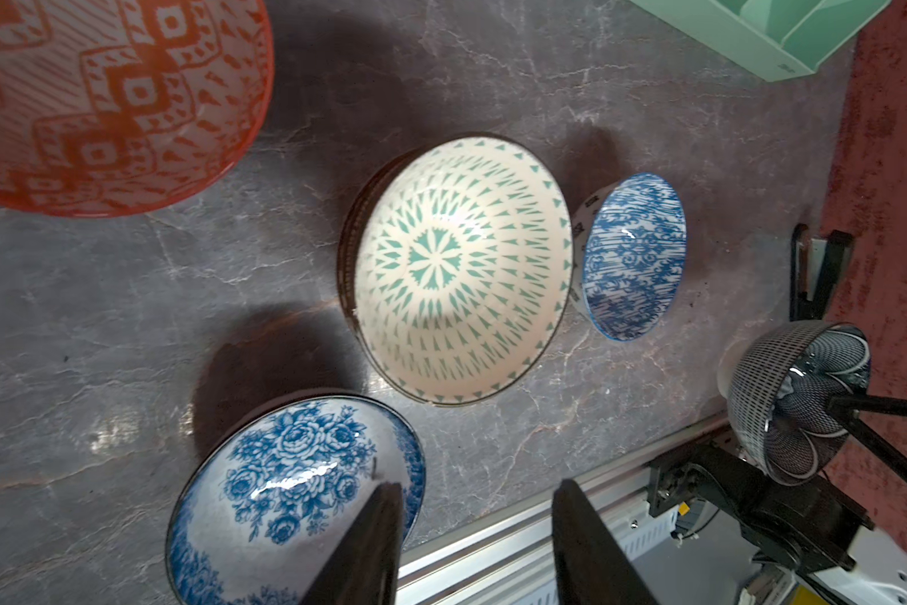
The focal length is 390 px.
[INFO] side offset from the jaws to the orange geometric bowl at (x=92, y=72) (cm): 16 to the left
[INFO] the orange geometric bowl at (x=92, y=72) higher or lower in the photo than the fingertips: higher
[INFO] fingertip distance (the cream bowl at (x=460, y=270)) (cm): 14
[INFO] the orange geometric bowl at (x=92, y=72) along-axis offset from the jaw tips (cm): 12
